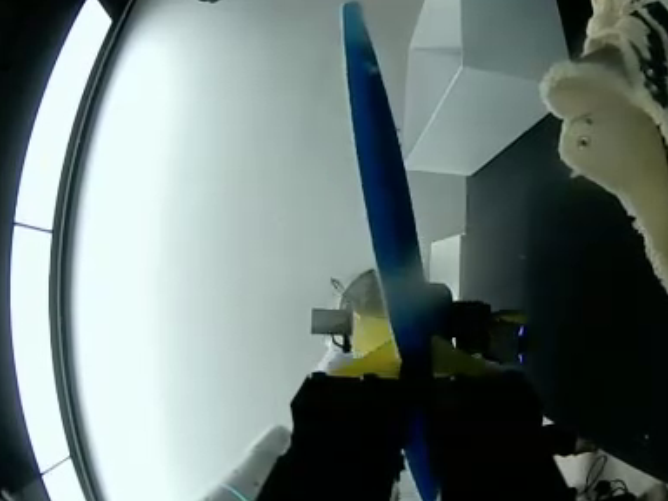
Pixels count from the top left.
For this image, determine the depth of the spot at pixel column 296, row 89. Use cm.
157.9
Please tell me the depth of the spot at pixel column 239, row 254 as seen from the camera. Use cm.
156.3
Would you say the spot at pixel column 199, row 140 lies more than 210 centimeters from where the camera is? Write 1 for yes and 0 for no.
0
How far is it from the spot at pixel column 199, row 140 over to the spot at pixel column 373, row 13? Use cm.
107.0
